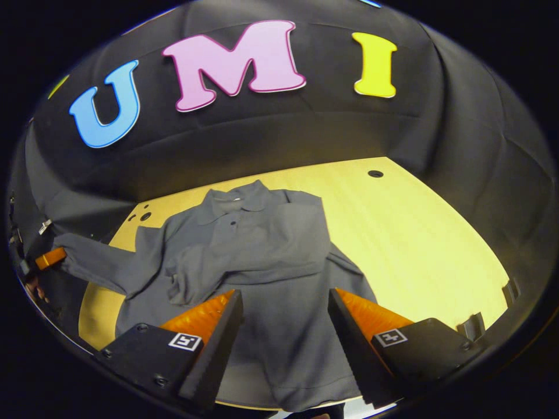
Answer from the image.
**Compute the depth of the tabletop at pixel [417, 233] in camera coordinates. Tell me briefly.**
Roughly 12.8 inches.

**Compute the depth of the collar at pixel [237, 201] in camera coordinates. Tell me briefly.**
Roughly 20.6 inches.

**Compute the depth of the dark grey long-sleeved garment at pixel [278, 274] in camera coordinates. Tell me briefly.**
Roughly 11.3 inches.

**Compute the depth of point [130, 222] in camera coordinates. Tell me briefly.**
Roughly 21.5 inches.

**Compute the depth of point [370, 219] in camera coordinates. Tell me briefly.**
Roughly 15.4 inches.

**Compute the depth of point [391, 333] in camera coordinates. Tell me briefly.**
Roughly 2.3 inches.

